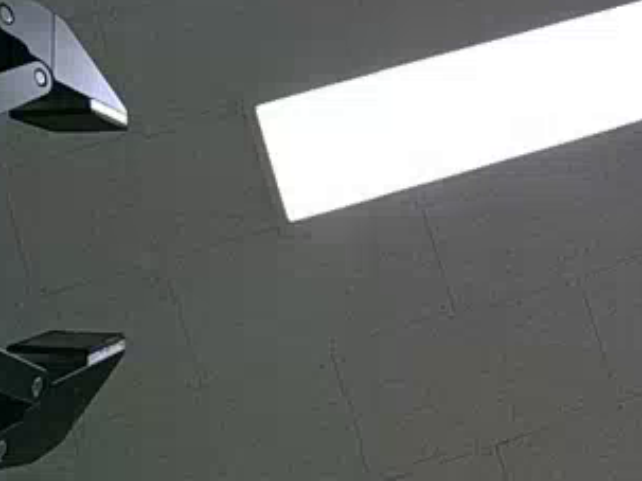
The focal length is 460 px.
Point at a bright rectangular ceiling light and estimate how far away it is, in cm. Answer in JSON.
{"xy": [373, 136], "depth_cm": 104.6}
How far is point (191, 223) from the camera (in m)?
1.017
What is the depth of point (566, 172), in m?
1.061
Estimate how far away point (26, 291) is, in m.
0.993
